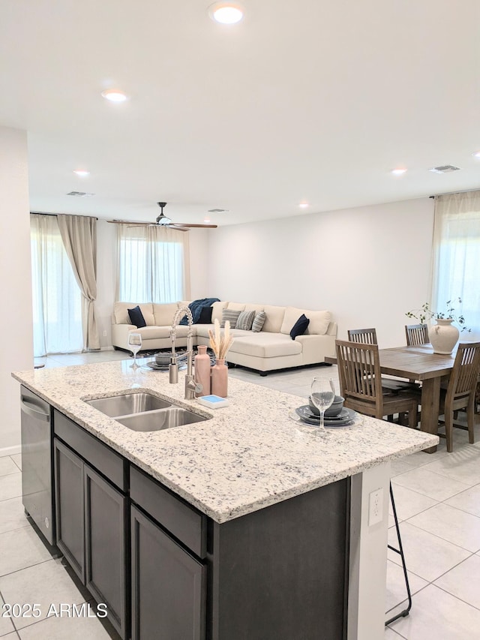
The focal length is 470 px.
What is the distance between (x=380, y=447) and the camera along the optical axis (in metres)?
1.66

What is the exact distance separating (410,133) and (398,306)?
3652 mm

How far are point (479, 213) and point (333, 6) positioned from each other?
15.5ft

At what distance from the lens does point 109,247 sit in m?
9.22

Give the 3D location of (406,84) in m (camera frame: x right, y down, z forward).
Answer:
(0.97, -1.37, 2.73)

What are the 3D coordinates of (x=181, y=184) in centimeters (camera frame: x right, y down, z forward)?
(-71, -166, 571)

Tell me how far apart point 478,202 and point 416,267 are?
1.15 metres

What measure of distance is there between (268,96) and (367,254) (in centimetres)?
473

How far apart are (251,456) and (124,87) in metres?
2.35

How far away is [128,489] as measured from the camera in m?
1.67

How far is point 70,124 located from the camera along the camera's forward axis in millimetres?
3514

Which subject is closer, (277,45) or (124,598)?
(124,598)

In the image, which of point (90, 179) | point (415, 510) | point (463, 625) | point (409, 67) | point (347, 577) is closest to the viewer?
point (347, 577)

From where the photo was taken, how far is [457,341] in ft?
15.4

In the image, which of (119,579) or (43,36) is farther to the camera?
(43,36)

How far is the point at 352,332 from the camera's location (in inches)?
188

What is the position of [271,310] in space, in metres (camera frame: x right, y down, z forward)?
(0.59, -0.17, 8.70)

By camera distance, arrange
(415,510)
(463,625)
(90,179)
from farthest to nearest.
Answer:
(90,179)
(415,510)
(463,625)

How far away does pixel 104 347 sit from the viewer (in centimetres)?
924

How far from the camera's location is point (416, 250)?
261 inches

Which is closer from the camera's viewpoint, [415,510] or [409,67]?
[409,67]

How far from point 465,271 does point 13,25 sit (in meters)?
5.57

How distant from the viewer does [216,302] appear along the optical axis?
9.89 meters
